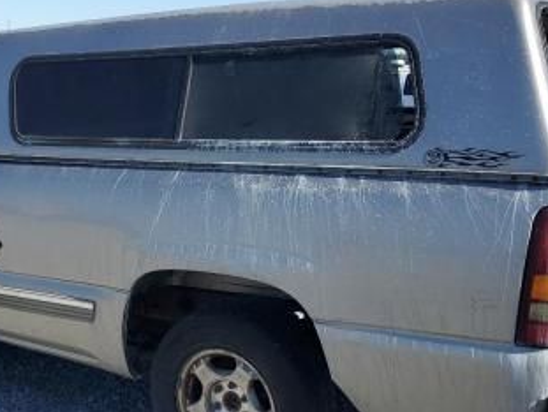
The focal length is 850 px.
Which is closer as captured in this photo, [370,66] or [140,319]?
[370,66]

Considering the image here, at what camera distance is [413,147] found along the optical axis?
306cm

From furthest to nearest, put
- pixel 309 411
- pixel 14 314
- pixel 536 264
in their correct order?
pixel 14 314, pixel 309 411, pixel 536 264

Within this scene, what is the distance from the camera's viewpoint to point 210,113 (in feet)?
11.6

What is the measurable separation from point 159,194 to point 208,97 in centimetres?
45

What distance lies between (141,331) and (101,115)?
102cm

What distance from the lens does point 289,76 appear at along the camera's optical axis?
3.37m

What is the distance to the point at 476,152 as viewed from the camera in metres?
2.96

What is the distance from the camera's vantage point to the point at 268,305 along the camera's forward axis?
3.56m

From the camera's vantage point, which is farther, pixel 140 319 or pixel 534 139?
pixel 140 319

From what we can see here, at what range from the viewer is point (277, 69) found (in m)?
3.40

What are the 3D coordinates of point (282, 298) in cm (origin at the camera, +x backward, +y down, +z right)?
(-347, 37, 3)

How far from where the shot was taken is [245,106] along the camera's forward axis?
136 inches

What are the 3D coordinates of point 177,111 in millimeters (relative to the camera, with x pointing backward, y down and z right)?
(-3595, -394, -408)

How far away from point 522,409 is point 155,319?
5.56ft

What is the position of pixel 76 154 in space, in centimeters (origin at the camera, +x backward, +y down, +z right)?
(-382, -24, -89)

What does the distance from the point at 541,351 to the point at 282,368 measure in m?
0.97

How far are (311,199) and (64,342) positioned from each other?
1523 millimetres

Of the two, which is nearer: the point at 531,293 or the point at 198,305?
the point at 531,293

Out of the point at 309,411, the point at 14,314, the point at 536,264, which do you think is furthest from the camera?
the point at 14,314

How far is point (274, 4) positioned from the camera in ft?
11.5

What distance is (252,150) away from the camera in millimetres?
3373

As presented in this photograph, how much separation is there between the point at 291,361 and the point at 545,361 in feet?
3.08
